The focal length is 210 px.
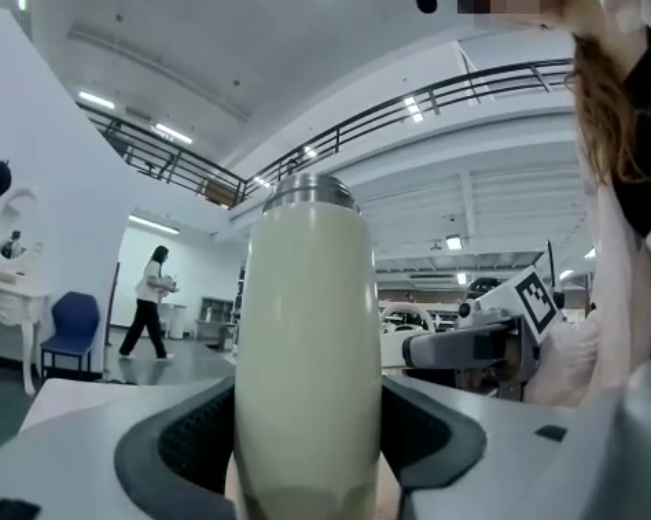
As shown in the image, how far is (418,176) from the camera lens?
1879 millimetres

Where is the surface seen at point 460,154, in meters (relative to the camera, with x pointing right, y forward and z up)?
(1.130, 1.506, 0.886)

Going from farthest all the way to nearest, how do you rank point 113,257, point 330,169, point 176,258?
point 176,258
point 330,169
point 113,257

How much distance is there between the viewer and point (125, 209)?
1.521m

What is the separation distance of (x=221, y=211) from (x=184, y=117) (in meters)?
4.017

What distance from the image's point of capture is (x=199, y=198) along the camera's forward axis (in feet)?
11.546

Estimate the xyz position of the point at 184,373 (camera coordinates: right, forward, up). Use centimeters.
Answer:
(-172.0, 199.8, -139.9)

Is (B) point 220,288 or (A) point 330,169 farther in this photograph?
(B) point 220,288

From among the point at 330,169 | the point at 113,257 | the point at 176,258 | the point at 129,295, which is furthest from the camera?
the point at 176,258

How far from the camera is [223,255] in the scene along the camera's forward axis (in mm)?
4925

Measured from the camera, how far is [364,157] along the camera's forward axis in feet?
6.809

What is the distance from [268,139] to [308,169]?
2.961 m

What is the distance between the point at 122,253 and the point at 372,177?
180.44 inches

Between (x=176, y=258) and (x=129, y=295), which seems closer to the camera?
(x=129, y=295)

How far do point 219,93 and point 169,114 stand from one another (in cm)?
186.5

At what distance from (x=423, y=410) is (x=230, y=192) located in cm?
495.1

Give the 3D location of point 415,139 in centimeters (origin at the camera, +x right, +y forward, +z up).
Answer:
(84.4, 174.8, 112.5)

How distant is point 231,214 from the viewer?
152.65 inches

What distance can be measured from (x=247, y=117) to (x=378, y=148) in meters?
5.121

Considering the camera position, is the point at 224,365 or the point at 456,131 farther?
the point at 224,365

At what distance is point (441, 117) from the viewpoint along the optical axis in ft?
5.172

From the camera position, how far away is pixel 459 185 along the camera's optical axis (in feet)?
7.366

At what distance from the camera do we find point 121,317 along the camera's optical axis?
284.8 cm
